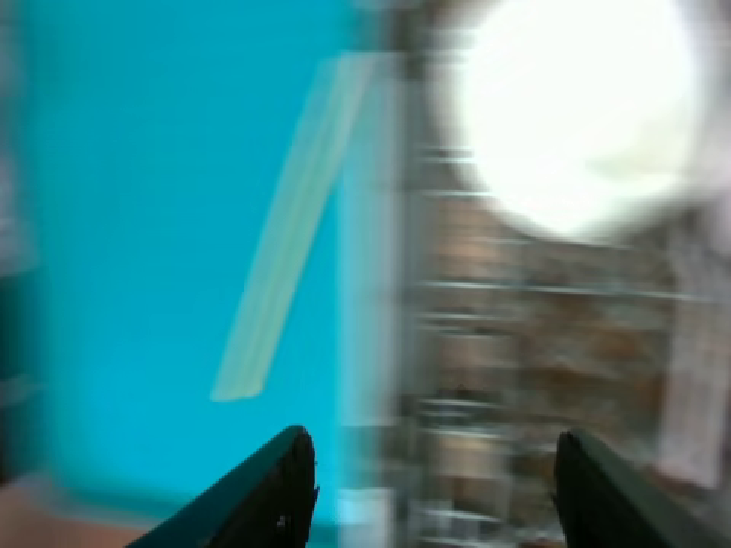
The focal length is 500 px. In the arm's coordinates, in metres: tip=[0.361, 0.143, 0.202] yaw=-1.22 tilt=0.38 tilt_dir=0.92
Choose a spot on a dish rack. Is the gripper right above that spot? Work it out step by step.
Dish rack: pixel (538, 328)
Going straight down, the gripper lands at: (506, 294)
Error right in the image ≈ 0.019 m
Error up in the image ≈ -0.019 m
Image right, in the arm's axes = (cos(yaw), sin(yaw)) = (cos(-1.22), sin(-1.22)) = (0.344, -0.939)
Image up, in the arm's axes = (-sin(yaw), cos(yaw)) = (0.939, 0.344)
Move = error right × image right + error up × image up = 0.019 × (0.344, -0.939) + (-0.019) × (0.939, 0.344) = (-0.011, -0.024) m
New position = tip + move = (0.361, 0.143) + (-0.011, -0.024) = (0.350, 0.119) m
Length of the move = √((-0.011)² + (-0.024)²) = 0.026 m
Lined up (within 0.02 m)? 0.026 ≥ 0.02, so no
